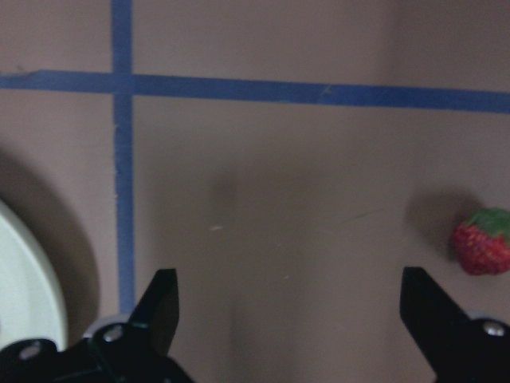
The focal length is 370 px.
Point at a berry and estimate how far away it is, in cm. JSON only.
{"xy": [481, 243], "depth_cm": 17.8}
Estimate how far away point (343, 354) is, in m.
0.229
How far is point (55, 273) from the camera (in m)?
0.212
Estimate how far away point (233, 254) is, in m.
0.208
